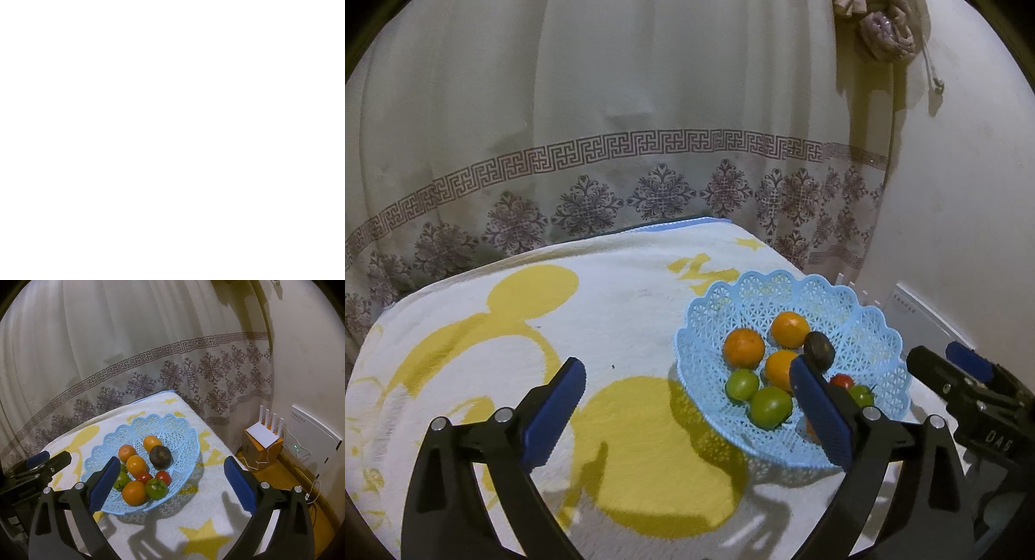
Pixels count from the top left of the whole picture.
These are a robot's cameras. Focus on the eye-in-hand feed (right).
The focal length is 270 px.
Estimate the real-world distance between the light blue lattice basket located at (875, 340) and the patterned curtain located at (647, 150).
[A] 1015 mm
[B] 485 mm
B
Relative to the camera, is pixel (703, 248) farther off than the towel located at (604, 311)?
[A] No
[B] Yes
B
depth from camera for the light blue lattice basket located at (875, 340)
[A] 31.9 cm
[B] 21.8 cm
B
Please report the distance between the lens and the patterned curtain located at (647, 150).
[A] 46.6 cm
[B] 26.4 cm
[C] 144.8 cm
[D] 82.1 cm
A
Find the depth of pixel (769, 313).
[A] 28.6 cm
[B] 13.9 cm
A
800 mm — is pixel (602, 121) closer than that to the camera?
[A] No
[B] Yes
B
